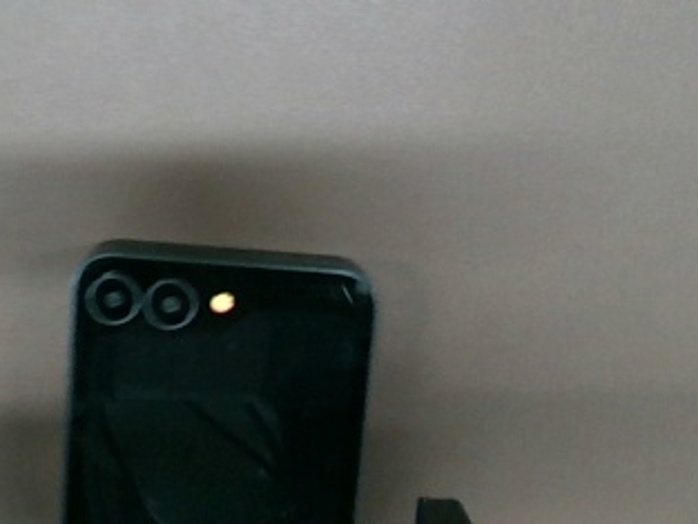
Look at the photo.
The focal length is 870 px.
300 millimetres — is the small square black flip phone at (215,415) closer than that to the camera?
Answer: Yes.
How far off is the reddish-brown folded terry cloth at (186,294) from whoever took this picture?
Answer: I'd need a view that shows the reddish-brown folded terry cloth, and this one doesn't.
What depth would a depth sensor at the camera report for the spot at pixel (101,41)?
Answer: It's 195 millimetres away.
